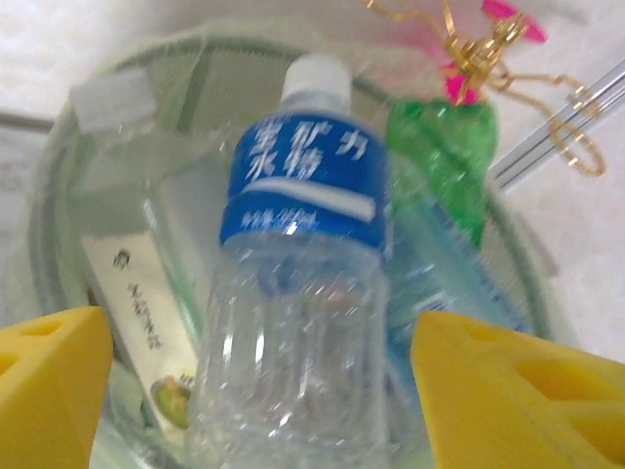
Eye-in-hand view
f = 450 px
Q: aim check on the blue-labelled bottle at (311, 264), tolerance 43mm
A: Yes.
